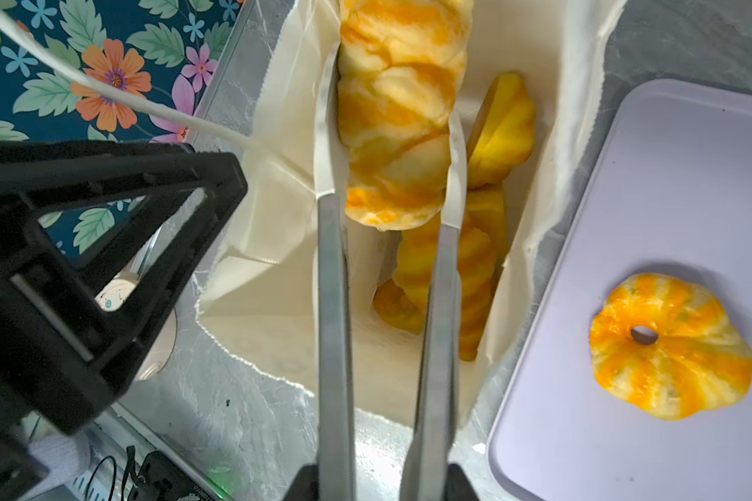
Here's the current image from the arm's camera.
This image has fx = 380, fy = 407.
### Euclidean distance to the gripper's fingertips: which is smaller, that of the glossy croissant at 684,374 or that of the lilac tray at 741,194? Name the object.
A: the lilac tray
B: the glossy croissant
B

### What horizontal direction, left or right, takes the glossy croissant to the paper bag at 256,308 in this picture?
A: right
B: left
B

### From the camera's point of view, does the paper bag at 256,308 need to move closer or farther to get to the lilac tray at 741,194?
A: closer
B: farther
B

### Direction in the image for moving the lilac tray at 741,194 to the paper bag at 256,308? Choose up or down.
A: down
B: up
A

